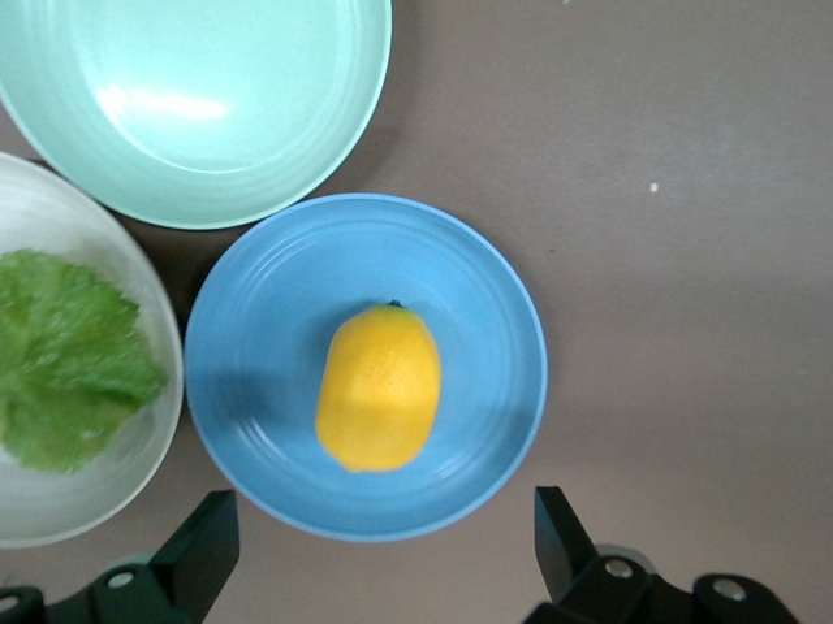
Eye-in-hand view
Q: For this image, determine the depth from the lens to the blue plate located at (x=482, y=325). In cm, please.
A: Approximately 27.5 cm
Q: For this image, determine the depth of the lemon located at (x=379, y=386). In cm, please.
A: Approximately 23.7 cm
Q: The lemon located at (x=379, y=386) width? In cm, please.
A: Approximately 5.8 cm
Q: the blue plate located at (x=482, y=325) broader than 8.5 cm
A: Yes
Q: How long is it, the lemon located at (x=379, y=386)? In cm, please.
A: Approximately 8.3 cm
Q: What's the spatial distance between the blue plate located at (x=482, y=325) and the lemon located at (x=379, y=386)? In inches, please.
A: Approximately 2.8 in
